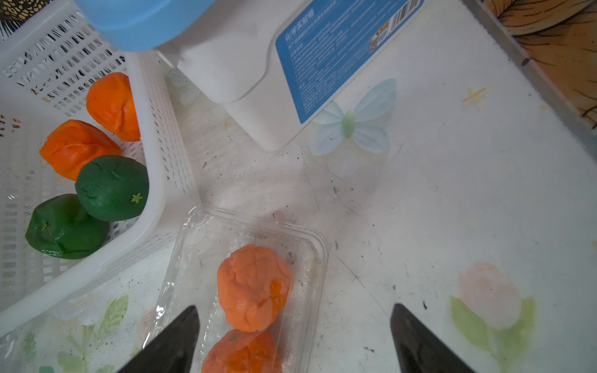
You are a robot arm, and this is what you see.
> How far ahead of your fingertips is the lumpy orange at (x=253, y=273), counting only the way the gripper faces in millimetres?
Approximately 59 mm.
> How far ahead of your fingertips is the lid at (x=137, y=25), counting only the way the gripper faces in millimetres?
Approximately 38 mm.
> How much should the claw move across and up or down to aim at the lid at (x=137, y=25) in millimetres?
Needs 62 mm left and 107 mm up to point at the lid at (x=137, y=25).
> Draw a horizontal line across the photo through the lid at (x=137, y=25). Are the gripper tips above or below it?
In the photo, the gripper tips are below the lid at (x=137, y=25).
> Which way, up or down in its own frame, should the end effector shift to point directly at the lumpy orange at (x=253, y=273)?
In the gripper frame, the vertical direction toward the lumpy orange at (x=253, y=273) is down.
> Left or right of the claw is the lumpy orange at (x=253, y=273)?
It's left for the lumpy orange at (x=253, y=273).
